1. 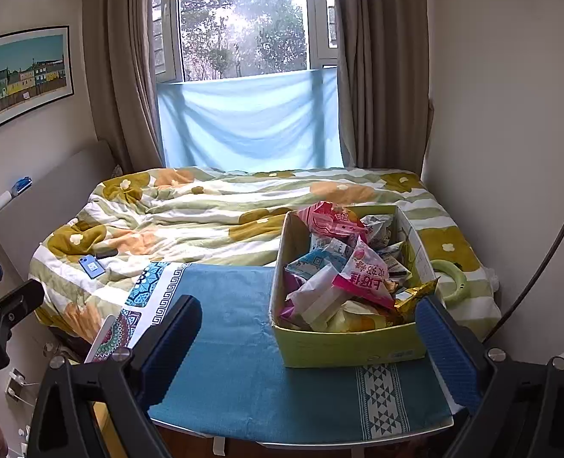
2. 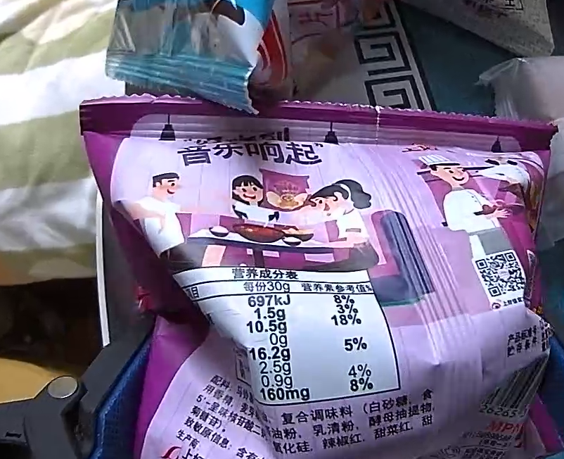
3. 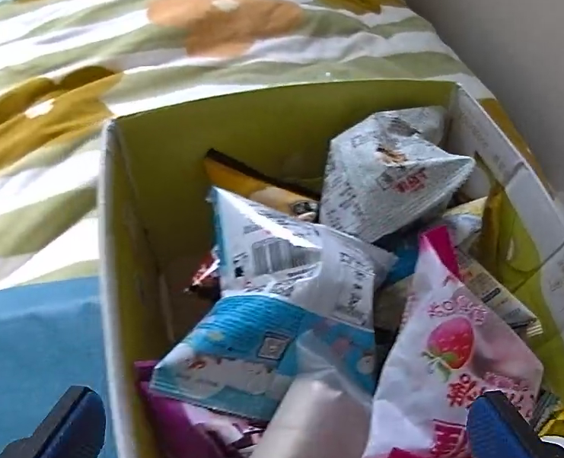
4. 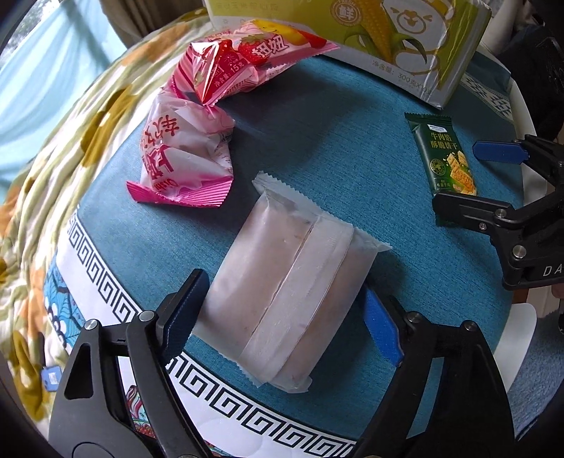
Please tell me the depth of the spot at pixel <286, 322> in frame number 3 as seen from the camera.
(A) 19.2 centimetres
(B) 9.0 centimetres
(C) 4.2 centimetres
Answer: (A) 19.2 centimetres
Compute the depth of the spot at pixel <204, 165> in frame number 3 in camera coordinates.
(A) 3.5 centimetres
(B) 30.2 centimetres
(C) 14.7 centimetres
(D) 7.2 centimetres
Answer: (B) 30.2 centimetres
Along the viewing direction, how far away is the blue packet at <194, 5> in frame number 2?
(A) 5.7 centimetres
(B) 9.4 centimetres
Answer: (B) 9.4 centimetres
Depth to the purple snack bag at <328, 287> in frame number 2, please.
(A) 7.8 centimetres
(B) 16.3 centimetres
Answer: (A) 7.8 centimetres
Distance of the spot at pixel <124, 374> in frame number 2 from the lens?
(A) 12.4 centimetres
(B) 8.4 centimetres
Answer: (B) 8.4 centimetres
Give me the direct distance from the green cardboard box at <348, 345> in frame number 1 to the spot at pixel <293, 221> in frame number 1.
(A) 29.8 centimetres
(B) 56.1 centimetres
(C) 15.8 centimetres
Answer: (A) 29.8 centimetres
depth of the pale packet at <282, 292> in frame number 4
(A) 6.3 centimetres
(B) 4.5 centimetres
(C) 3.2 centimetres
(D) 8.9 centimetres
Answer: (D) 8.9 centimetres
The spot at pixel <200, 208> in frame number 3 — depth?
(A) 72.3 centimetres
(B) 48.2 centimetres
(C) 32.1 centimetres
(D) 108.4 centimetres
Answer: (C) 32.1 centimetres
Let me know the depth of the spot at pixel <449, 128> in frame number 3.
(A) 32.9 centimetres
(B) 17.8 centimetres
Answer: (A) 32.9 centimetres
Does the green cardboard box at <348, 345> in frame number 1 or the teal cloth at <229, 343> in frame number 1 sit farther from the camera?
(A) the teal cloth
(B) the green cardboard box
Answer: (A) the teal cloth
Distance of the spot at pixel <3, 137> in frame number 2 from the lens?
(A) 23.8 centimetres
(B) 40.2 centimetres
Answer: (B) 40.2 centimetres
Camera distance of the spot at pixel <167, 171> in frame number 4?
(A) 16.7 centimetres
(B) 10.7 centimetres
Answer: (B) 10.7 centimetres
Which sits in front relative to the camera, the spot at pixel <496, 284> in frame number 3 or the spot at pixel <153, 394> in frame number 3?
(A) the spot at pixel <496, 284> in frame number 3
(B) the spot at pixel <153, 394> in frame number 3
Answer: (B) the spot at pixel <153, 394> in frame number 3
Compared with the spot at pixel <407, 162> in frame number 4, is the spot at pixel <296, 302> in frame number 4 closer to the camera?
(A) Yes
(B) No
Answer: (A) Yes
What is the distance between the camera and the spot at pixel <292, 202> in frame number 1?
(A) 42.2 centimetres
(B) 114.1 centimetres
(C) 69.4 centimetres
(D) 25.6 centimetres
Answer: (B) 114.1 centimetres
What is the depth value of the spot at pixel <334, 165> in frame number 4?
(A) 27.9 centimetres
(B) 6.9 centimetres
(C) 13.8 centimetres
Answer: (C) 13.8 centimetres
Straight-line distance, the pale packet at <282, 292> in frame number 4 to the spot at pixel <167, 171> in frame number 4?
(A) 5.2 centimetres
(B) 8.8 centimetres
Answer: (B) 8.8 centimetres
